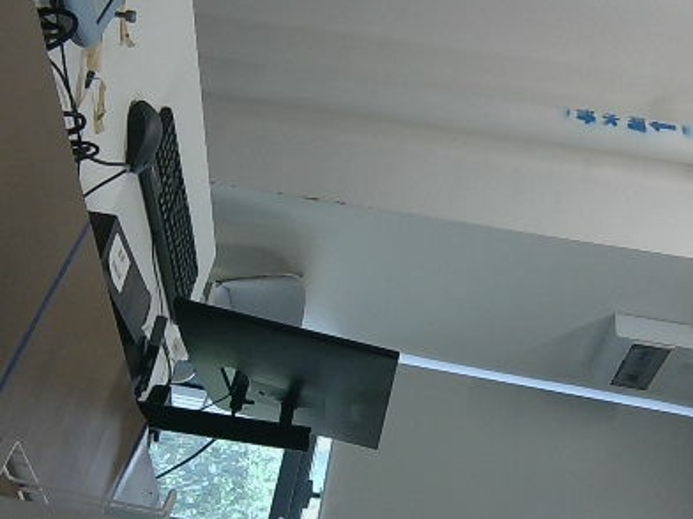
As far as I can tell, the surface at <550, 110> is 257 cm from the camera.
As far as I can tell, the surface at <472, 43> is 282 cm from the camera.
As far as I can tell, the surface at <75, 456> is 91 cm from the camera.
As far as I can tell, the surface at <419, 172> is 259 cm from the camera.
As far as I can tell, the surface at <57, 406> is 84 cm from the camera.
As far as I can tell, the surface at <347, 380> is 118 cm from the camera.
The straight-line distance between the surface at <472, 43> and the surface at <75, 456> is 226 cm.
The z-distance from the camera to the surface at <151, 13> is 124 cm.
